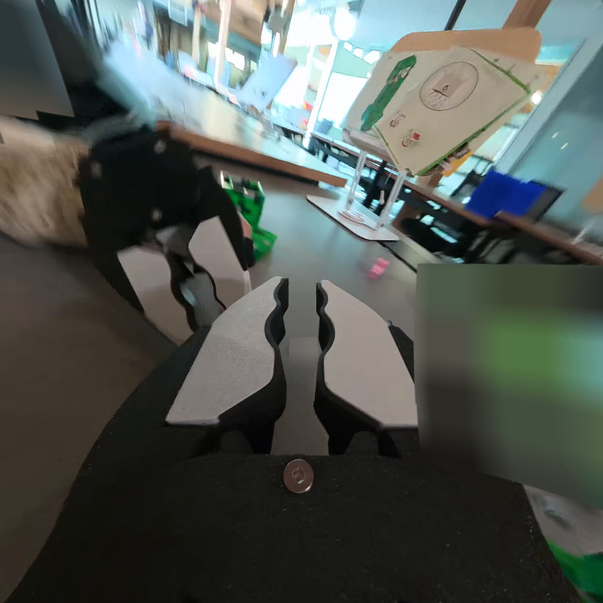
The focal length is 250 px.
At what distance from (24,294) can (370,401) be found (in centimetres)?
24.1

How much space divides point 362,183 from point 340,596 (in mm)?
2917

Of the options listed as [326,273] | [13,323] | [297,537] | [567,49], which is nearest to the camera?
[297,537]

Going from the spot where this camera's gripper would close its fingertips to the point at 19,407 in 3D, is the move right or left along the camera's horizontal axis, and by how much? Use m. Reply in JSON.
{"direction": "left", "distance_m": 0.143}

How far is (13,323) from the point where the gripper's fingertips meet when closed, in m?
0.184

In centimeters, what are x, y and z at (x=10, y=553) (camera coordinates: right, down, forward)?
(-10.8, 9.4, 9.4)

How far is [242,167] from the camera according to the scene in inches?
26.69

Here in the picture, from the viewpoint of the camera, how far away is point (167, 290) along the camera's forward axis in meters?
0.167

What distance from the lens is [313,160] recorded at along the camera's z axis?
931mm

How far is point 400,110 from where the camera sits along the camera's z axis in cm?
45.6

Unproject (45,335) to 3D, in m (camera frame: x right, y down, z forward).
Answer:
(-0.162, 0.022, 0.161)

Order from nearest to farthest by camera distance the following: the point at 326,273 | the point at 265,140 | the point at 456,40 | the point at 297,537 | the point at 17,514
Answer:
the point at 297,537 → the point at 17,514 → the point at 326,273 → the point at 456,40 → the point at 265,140

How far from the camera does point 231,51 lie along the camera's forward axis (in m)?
4.646

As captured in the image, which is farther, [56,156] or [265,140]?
[265,140]

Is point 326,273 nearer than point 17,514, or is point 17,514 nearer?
point 17,514

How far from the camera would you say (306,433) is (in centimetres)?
17.0

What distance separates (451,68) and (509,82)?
0.099m

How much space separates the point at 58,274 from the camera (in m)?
0.201

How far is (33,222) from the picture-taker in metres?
0.203

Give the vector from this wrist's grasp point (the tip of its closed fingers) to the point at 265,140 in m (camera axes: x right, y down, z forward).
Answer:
(-0.129, -0.561, 0.754)

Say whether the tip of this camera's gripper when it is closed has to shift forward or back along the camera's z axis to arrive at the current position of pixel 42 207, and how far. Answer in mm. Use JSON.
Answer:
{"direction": "forward", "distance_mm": 57}

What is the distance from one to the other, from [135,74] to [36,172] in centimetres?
128.1

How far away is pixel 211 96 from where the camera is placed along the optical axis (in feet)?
5.106

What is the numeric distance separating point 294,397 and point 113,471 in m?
0.144

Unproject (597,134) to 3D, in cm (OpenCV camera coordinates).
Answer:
(312.6, -176.3, 267.2)

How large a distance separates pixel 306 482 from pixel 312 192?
0.767 meters

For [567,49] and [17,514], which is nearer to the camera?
[17,514]
